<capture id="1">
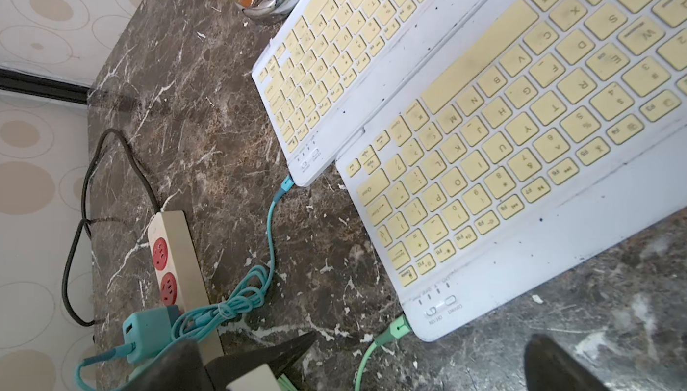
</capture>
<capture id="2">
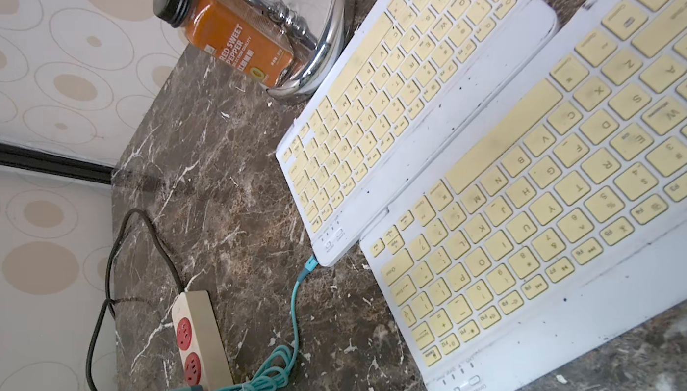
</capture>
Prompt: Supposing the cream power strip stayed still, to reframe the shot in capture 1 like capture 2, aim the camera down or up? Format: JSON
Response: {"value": "up"}

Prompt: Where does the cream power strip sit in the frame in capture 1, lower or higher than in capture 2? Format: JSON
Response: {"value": "higher"}

